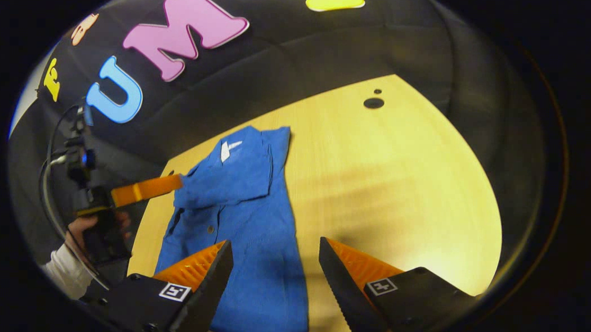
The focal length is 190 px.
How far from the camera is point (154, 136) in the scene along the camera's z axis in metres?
0.638

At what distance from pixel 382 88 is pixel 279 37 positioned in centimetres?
32.9

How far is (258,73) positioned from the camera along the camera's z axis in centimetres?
46.6

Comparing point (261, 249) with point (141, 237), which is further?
point (141, 237)

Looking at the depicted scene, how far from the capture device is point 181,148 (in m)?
0.740

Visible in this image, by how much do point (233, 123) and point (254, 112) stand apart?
0.104m

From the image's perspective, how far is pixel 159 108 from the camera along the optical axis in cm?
51.5

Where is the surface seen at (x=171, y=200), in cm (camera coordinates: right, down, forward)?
(-45.4, 14.6, 54.5)

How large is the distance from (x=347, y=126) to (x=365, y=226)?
0.865 feet

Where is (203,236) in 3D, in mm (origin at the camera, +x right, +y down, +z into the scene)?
(-211, 190, 355)

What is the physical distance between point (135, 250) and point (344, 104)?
1.003 m

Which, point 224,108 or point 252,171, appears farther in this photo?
point 224,108

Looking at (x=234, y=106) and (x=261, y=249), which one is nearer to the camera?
(x=261, y=249)

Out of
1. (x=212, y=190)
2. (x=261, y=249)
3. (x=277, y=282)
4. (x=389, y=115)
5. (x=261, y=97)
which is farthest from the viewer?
(x=261, y=97)

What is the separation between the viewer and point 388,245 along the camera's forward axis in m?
0.201

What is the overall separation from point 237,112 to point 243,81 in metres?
0.146

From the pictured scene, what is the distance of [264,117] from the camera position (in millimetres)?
606

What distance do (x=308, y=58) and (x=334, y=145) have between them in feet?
0.985

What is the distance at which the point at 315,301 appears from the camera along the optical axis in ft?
0.598

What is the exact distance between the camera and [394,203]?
0.239 meters

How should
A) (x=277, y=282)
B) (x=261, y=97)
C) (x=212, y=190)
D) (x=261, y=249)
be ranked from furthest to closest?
(x=261, y=97) > (x=212, y=190) > (x=261, y=249) > (x=277, y=282)

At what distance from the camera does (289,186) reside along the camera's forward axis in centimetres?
35.3

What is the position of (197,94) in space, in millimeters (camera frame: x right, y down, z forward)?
(-321, -280, 502)
